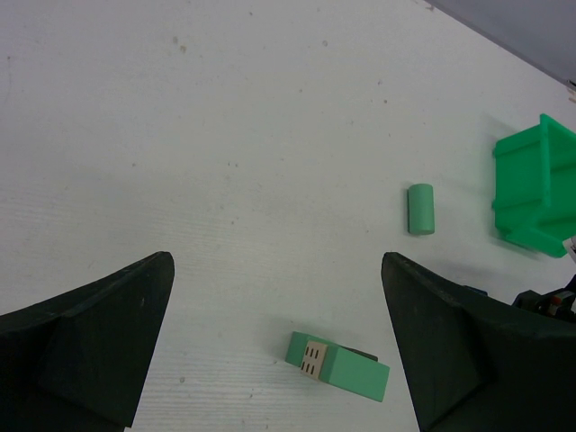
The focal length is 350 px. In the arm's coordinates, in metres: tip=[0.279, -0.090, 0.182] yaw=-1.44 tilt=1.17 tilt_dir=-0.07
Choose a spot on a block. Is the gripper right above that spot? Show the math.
Block: at (353, 369)
Where the gripper would land: (192, 298)
Offset right in the picture ≈ 0.119 m
Offset up in the picture ≈ -0.056 m
Picture right, in the arm's axes = (cos(yaw), sin(yaw)) = (cos(-1.44), sin(-1.44)) = (0.130, -0.991)
Picture up, in the arm's axes = (-sin(yaw), cos(yaw)) = (0.991, 0.130)
Move = offset right × picture right + offset up × picture up = 0.119 × (0.130, -0.991) + (-0.056) × (0.991, 0.130) = (-0.040, -0.125) m
Goal = tip + move = (0.279, -0.090) + (-0.040, -0.125) = (0.239, -0.215) m
Distance to move = √((-0.040)² + (-0.125)²) = 0.131 m
Lined up (within 0.02 m)? 0.131 ≥ 0.02, so no
